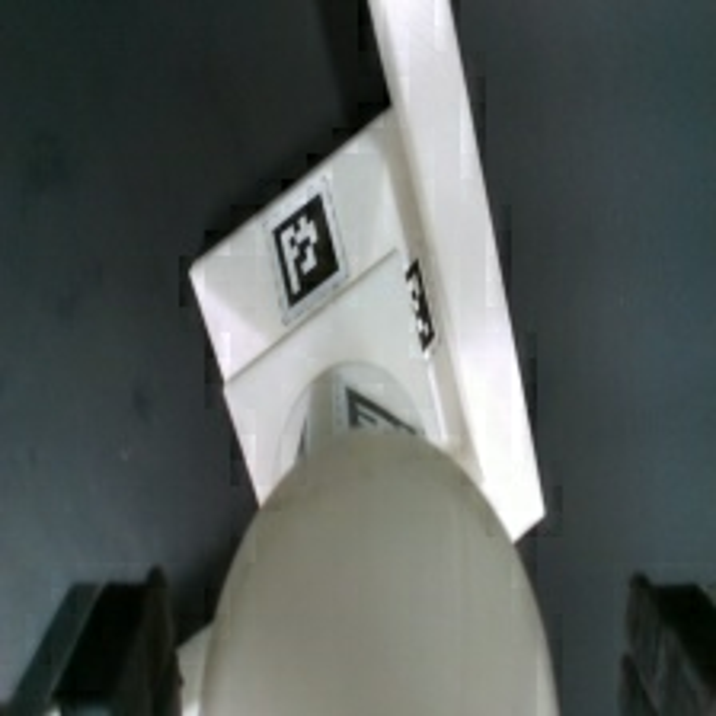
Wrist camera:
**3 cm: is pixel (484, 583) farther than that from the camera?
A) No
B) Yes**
B

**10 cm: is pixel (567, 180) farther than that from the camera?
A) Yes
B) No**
A

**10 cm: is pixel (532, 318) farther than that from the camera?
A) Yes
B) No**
A

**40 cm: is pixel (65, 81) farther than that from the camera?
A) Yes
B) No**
B

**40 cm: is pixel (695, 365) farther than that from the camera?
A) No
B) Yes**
A

